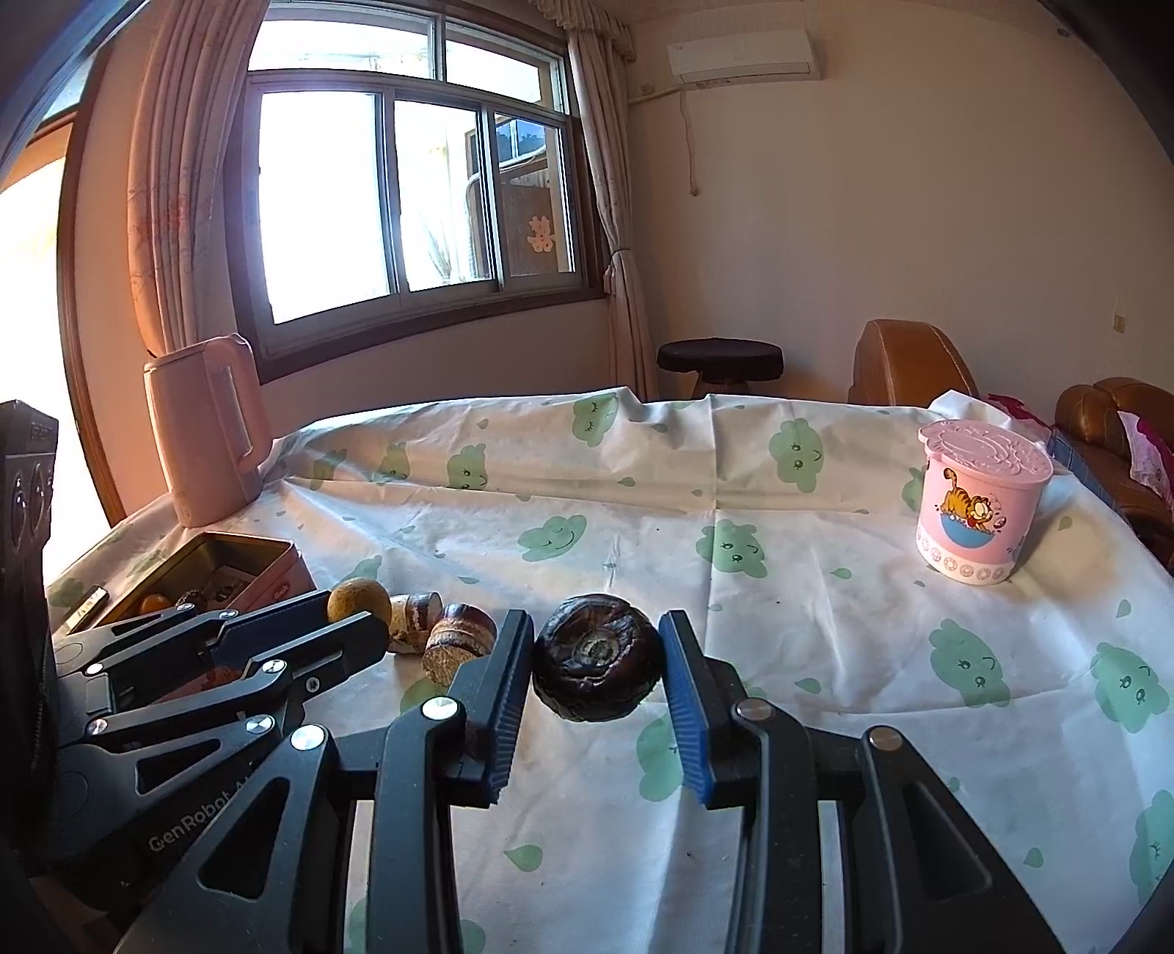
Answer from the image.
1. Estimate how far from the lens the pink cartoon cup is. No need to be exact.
0.20 m
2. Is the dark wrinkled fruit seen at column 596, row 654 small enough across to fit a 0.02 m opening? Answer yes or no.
no
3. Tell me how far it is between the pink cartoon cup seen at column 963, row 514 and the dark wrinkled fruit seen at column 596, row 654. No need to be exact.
0.24 m
